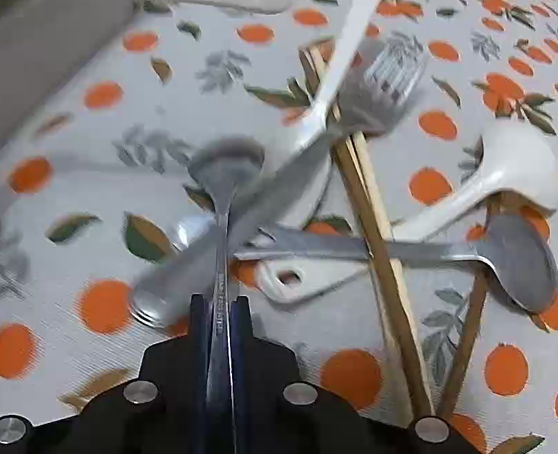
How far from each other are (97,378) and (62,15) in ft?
0.564

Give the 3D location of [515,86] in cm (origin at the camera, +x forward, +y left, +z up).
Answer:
(22.8, -15.3, 8.5)

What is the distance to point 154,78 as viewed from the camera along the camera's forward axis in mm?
202

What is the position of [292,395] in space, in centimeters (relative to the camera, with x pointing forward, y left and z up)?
(8.1, -0.3, -3.4)

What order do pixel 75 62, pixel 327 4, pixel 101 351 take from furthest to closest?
pixel 327 4 > pixel 75 62 > pixel 101 351

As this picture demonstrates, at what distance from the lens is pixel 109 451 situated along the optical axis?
2.40 inches

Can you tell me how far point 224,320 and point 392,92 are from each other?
0.153 meters

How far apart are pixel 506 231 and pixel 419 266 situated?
4.1 centimetres

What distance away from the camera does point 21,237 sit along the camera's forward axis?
148mm

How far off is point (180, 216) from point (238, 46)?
0.380 ft

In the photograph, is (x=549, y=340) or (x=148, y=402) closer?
(x=148, y=402)

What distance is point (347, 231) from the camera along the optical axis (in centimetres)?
16.3

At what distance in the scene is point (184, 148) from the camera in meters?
0.178

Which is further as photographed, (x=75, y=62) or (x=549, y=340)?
(x=75, y=62)

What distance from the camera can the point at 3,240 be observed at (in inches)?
5.78

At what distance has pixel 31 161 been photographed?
169 millimetres

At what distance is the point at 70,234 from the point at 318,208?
0.099 metres

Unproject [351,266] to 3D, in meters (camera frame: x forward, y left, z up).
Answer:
(0.152, -0.027, -0.014)

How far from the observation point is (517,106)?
0.216m

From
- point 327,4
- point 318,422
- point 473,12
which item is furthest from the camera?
point 473,12

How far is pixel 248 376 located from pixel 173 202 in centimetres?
9.3

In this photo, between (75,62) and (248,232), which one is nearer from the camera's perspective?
(248,232)

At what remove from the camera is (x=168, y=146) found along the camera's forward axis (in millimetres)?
178
